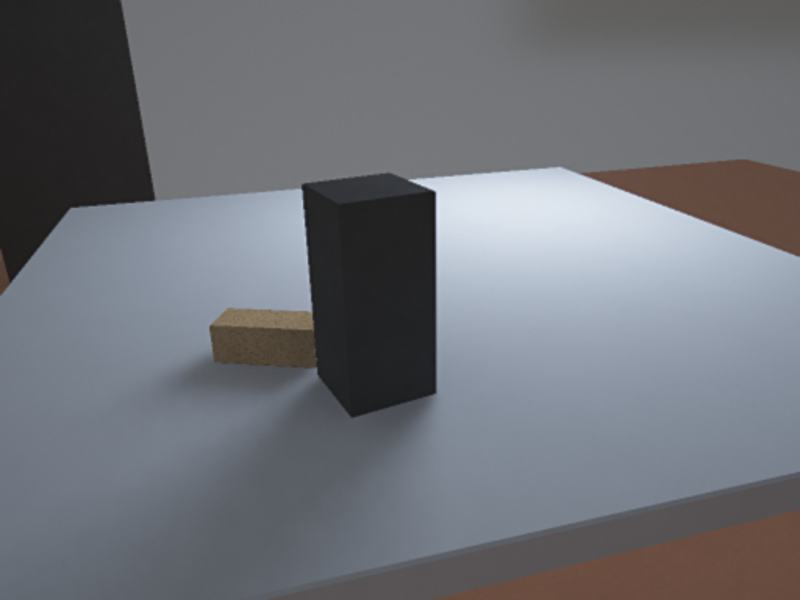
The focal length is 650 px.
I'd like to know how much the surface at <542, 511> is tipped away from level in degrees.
0°
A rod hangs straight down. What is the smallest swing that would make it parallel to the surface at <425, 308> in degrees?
0°
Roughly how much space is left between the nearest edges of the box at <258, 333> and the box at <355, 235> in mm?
11 mm
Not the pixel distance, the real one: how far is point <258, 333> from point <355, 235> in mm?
153 mm
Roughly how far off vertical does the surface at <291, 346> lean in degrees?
0°
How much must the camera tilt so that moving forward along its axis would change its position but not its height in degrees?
23°
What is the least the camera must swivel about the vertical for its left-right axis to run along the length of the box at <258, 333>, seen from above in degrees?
9°
